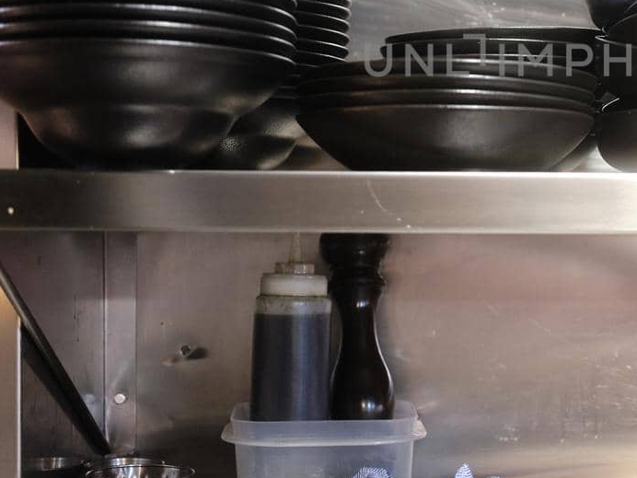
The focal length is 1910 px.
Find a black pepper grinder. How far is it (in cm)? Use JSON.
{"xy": [358, 327], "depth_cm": 178.9}
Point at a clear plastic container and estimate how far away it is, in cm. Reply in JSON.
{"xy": [315, 460], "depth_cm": 168.7}
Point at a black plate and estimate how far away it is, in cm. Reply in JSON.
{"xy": [127, 15], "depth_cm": 150.2}
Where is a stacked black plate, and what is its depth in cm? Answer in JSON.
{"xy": [128, 54], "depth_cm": 149.7}
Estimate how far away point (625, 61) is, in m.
1.65
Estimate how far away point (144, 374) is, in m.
1.84
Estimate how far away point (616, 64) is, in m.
1.67
